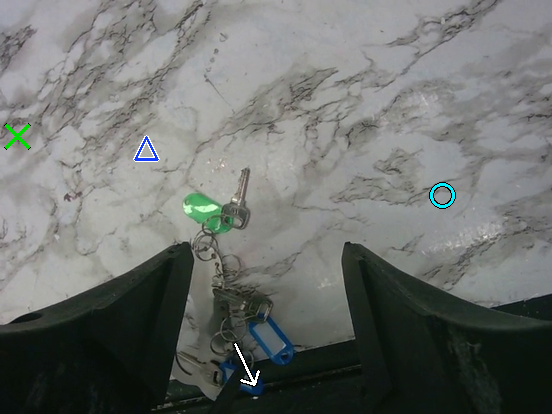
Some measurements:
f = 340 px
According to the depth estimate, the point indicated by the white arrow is 0.285m from the camera.
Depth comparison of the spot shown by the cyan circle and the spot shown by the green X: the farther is the spot shown by the green X.
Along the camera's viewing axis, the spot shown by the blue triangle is 0.314m out.
